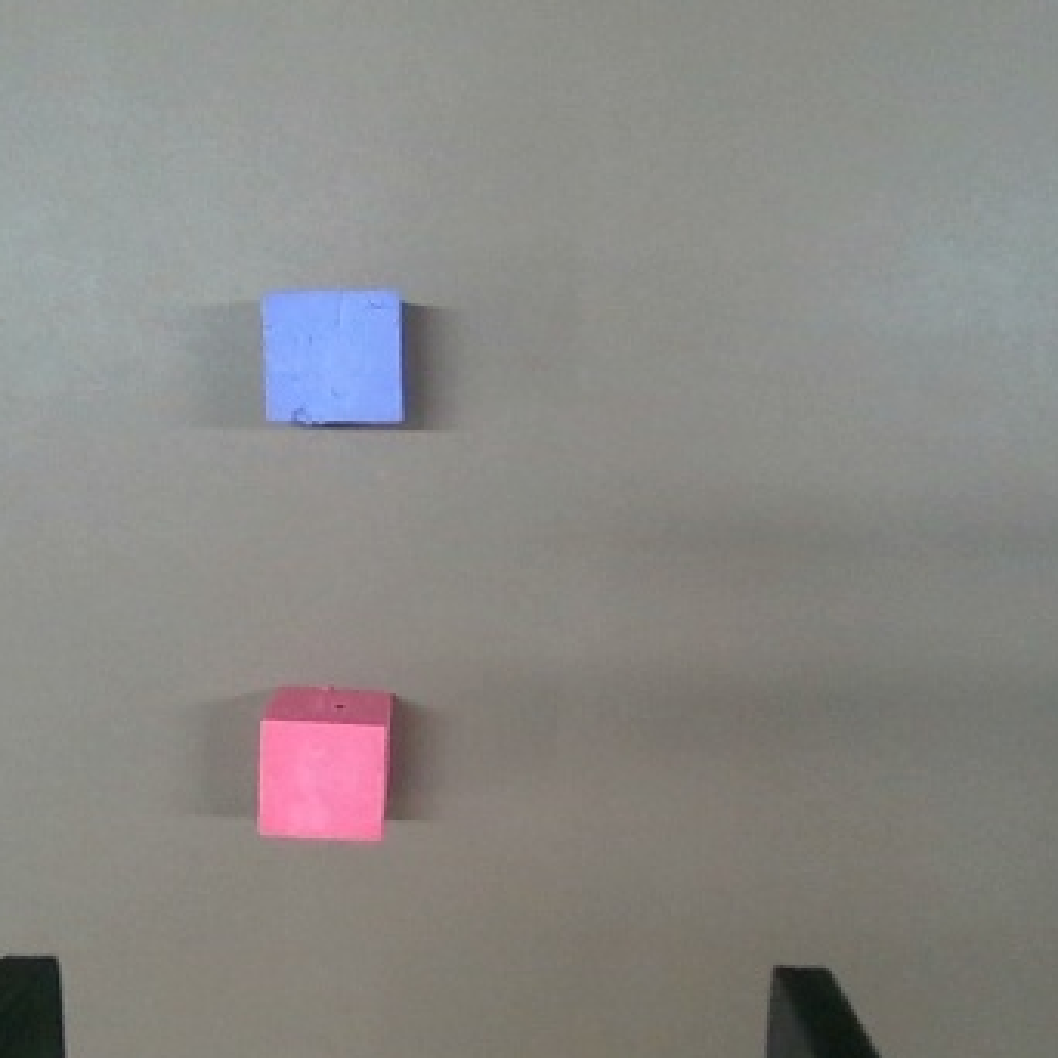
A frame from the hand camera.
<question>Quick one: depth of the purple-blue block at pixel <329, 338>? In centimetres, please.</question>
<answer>It's 54.0 centimetres away.</answer>
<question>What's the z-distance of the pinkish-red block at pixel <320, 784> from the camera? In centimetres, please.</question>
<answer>I'd say 57.5 centimetres.</answer>
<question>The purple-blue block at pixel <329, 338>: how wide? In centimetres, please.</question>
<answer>About 6.1 centimetres across.</answer>
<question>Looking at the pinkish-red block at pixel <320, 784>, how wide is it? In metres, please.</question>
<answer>Somewhere near 0.060 metres.</answer>
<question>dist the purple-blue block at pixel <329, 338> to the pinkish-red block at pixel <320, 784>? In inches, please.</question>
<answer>I'd say 8.2 inches.</answer>
